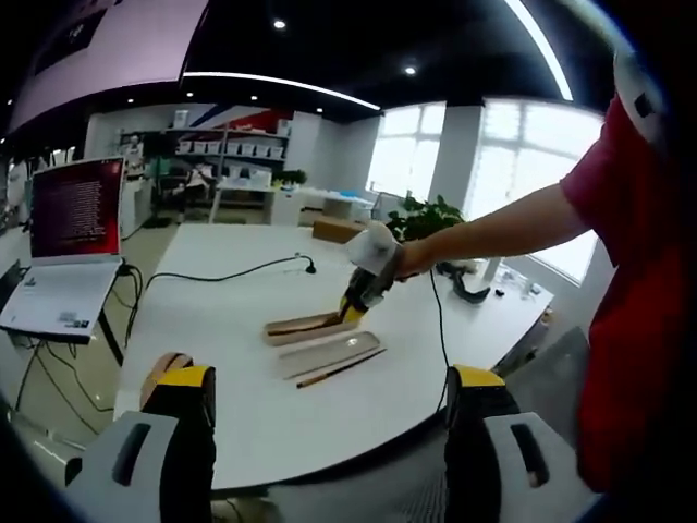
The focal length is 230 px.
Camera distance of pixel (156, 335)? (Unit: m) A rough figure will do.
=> roughly 0.35 metres
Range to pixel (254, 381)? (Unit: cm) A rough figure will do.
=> roughly 34 centimetres
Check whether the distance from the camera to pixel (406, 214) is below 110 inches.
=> yes
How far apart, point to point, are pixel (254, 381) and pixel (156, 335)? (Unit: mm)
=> roughly 244 millimetres
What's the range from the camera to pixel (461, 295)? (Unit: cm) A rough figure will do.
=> roughly 83 centimetres
